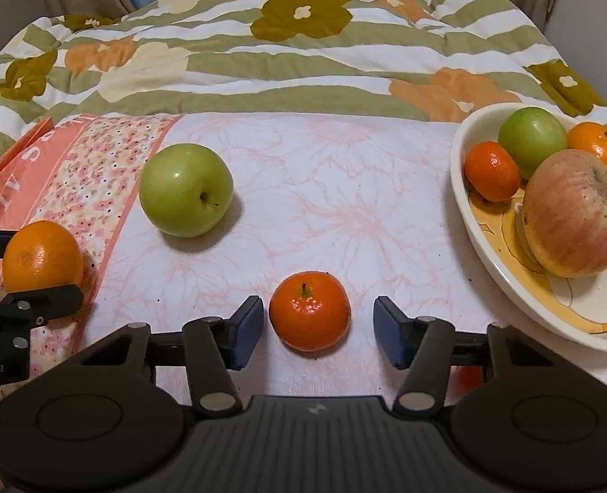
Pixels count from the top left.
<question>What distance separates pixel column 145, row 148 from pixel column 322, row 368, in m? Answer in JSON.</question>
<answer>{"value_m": 0.220}</answer>
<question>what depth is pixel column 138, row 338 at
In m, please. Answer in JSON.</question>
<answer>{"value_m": 0.083}</answer>
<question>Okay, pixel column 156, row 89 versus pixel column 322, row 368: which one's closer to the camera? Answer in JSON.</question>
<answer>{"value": "pixel column 322, row 368"}</answer>
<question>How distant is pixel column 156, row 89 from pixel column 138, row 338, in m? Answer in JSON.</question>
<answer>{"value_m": 0.721}</answer>
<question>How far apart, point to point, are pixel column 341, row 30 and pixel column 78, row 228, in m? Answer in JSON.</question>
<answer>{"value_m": 0.692}</answer>
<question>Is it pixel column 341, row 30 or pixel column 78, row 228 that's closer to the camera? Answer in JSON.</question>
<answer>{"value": "pixel column 78, row 228"}</answer>
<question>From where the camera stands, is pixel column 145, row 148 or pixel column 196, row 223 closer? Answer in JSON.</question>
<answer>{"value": "pixel column 196, row 223"}</answer>
